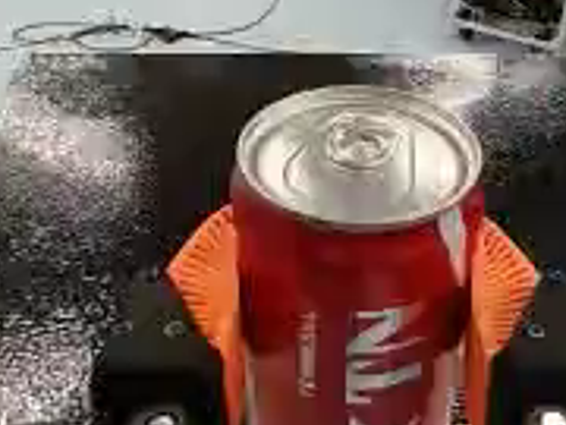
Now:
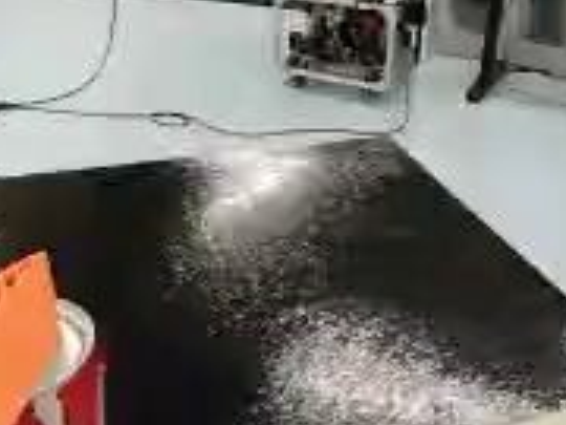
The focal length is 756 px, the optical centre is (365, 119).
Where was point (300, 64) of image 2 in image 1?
[470, 17]
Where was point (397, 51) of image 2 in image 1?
out of view
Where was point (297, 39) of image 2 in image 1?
out of view
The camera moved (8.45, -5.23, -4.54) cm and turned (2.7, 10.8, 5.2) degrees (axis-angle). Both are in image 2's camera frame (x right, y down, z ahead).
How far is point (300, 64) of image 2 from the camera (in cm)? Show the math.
In image 1: (470, 17)
Lens distortion: small
With the camera's turn undone = (470, 17) rotated by (-2.7, -10.8, -5.2) degrees = (319, 51)
Parallax in x = 319 - 300 = 19 px
Pixels from centre = 319 - 365 = -46 px
Depth = (focal length * move right - pixels from centre * move ahead) / parallax = (756 * 8.45 - (-46) * (-4.54)) / 19 = (6388.2 - 208.84) / 19 = 6179.36 / 19 = 325.2 cm
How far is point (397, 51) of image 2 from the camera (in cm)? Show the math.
In image 1: out of view, so can't triangulate
Depth: about 315.4 cm
